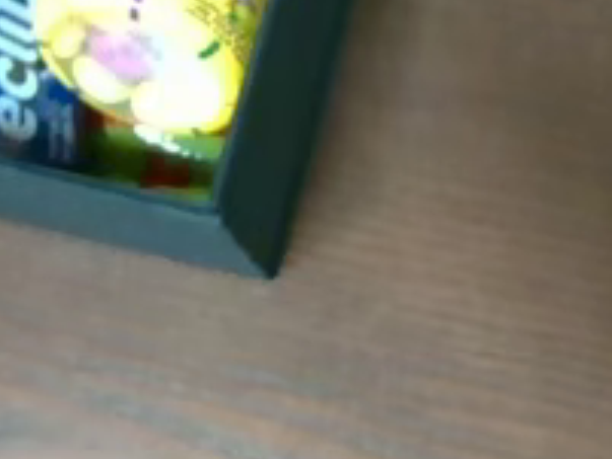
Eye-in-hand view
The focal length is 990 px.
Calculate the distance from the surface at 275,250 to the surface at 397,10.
Roughly 90 millimetres
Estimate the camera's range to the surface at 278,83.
Roughly 259 millimetres
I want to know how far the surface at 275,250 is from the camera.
Roughly 298 millimetres
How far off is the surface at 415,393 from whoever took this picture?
Roughly 295 millimetres
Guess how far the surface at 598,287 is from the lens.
Roughly 296 millimetres
